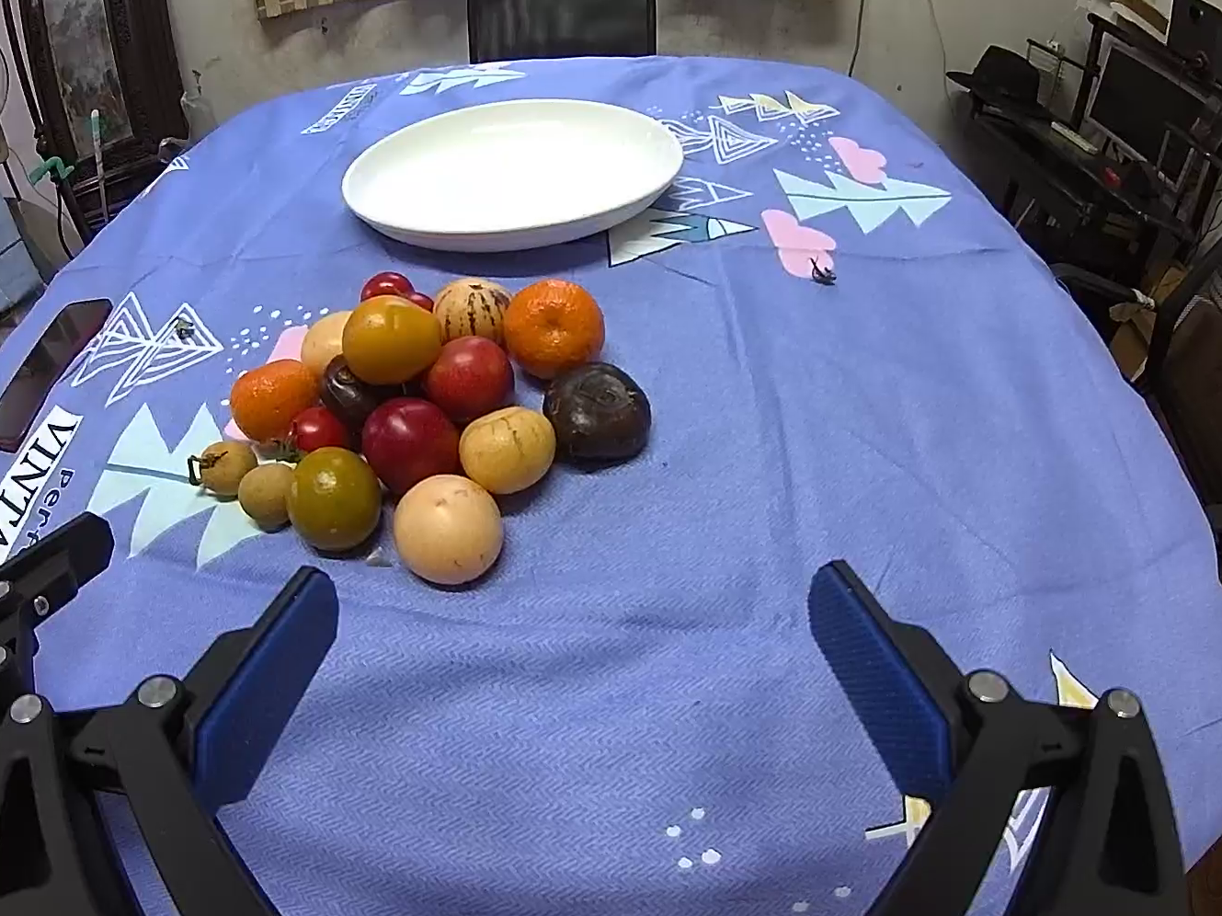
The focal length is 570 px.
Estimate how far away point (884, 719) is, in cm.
7.1
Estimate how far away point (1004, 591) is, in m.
0.176
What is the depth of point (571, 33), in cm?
107.0
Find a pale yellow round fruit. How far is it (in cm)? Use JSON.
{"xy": [447, 519], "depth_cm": 19.2}
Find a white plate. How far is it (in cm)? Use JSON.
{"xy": [524, 174], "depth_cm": 42.6}
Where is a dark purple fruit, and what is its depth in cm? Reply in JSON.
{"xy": [595, 410], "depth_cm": 23.0}
